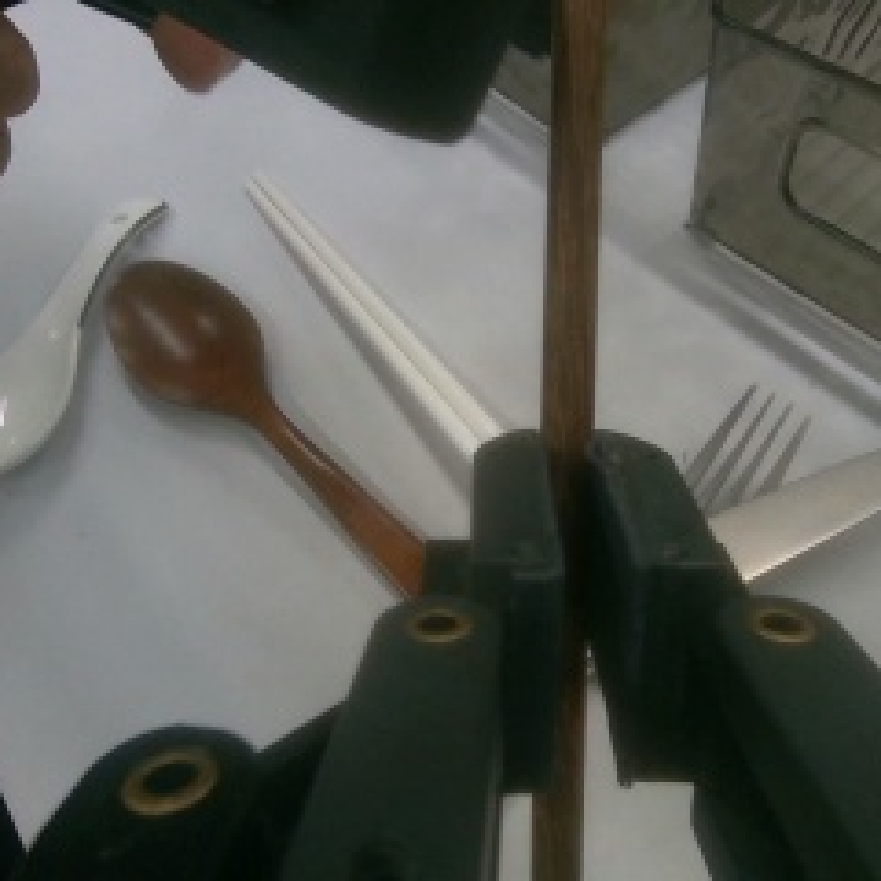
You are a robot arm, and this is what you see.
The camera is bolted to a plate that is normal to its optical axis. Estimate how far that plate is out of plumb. About 58°
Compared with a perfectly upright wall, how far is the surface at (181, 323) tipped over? About 79°
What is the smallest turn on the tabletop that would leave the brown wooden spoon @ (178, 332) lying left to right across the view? About 42°
